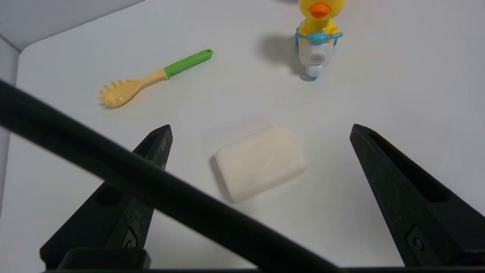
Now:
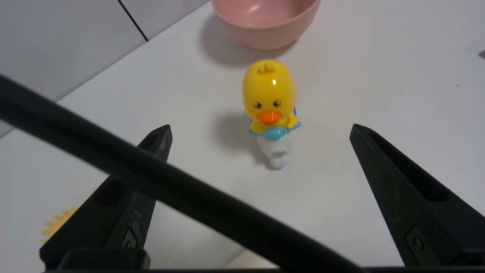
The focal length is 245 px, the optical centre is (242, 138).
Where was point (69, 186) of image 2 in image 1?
[122, 68]
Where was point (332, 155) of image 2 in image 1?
[362, 79]
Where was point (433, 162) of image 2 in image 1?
[456, 97]
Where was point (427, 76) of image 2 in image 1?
[469, 32]
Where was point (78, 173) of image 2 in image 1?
[131, 61]
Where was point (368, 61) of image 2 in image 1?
[413, 14]
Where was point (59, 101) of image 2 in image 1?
[125, 6]
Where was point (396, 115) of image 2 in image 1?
[429, 58]
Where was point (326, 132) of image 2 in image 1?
[360, 61]
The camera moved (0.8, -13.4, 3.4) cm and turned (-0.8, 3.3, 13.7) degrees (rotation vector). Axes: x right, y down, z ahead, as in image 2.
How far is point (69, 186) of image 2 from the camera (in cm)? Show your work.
Same point in image 1: (122, 68)
Lens distortion: small
Corrected for the turn = (122, 68) rotated by (0.8, -3.3, -13.7) degrees = (89, 95)
Shift in y = 95 - 186 = -91 px
Pixels from centre = 95 - 138 = -43 px
Depth = (focal length * move down - pixels from centre * move ahead) / shift = (245 * (-13.4) - (-43) * 3.4) / (-91) = (-3283 - (-146.2)) / (-91) = -3136.8 / (-91) = 34.5 cm
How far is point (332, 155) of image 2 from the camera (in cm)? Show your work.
Same point in image 1: (362, 79)
Lens distortion: small
Corrected for the turn = (362, 79) rotated by (0.8, -3.3, -13.7) degrees = (328, 52)
Shift in y = 52 - 155 = -103 px
Pixels from centre = 52 - 138 = -86 px
Depth = (focal length * move down - pixels from centre * move ahead) / shift = (245 * (-13.4) - (-86) * 3.4) / (-103) = (-3283 - (-292.4)) / (-103) = -2990.6 / (-103) = 29.0 cm
